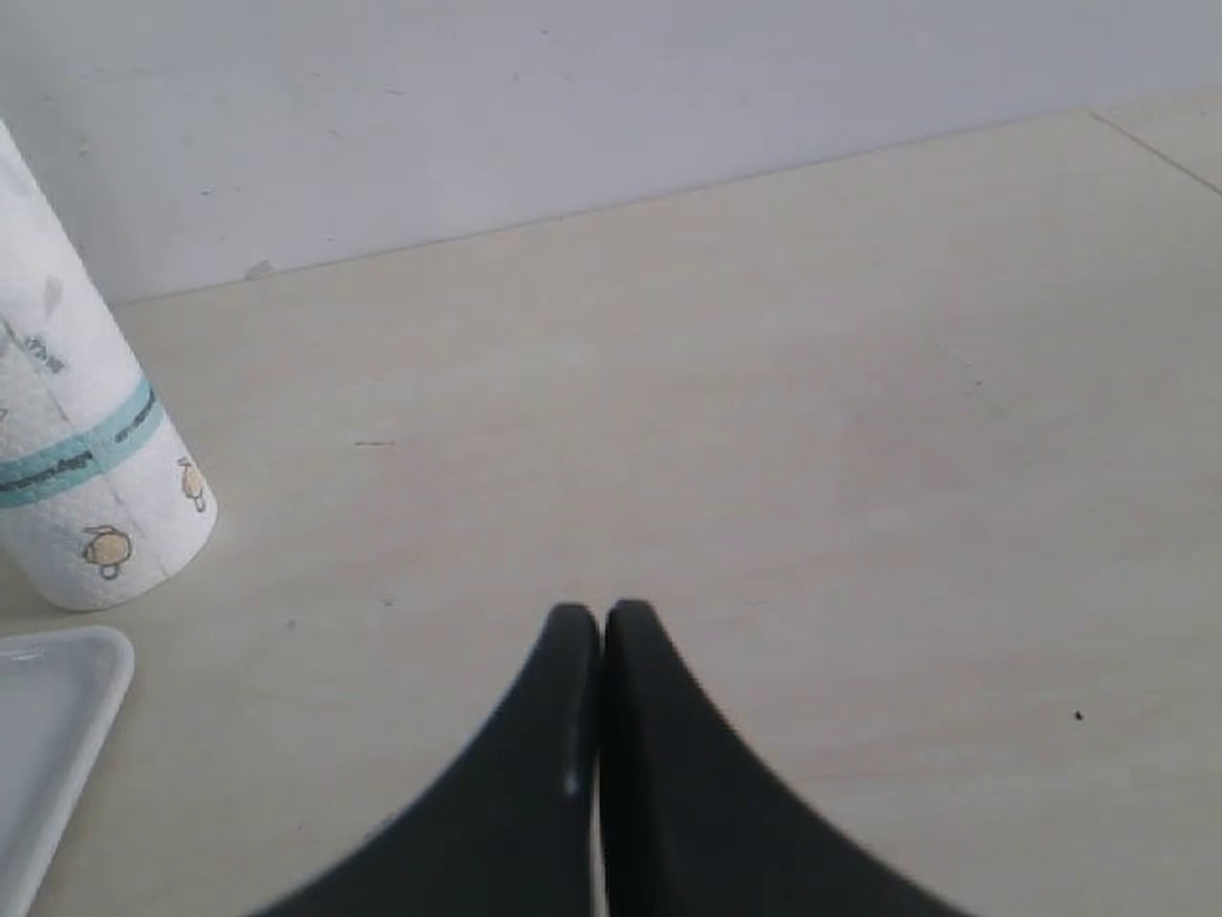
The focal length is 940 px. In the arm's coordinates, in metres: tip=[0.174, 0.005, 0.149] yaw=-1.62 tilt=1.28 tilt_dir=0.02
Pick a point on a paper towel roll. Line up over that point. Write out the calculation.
Paper towel roll: at (107, 505)
Where the gripper would land: below the image
Error right in the image ≈ -0.238 m
Error up in the image ≈ 0.219 m
Image right, in the arm's axes = (cos(yaw), sin(yaw)) = (cos(-1.62), sin(-1.62)) = (-0.049, -0.999)
Image up, in the arm's axes = (-sin(yaw), cos(yaw)) = (0.999, -0.049)
Move = error right × image right + error up × image up = -0.238 × (-0.049, -0.999) + 0.219 × (0.999, -0.049) = (0.230, 0.227) m
New position = tip + move = (0.174, 0.005) + (0.230, 0.227) = (0.404, 0.232) m
Distance to move = √(0.230² + 0.227²) = 0.323 m
Lined up before moving (within 0.02 m)? 0.323 ≥ 0.02, so no
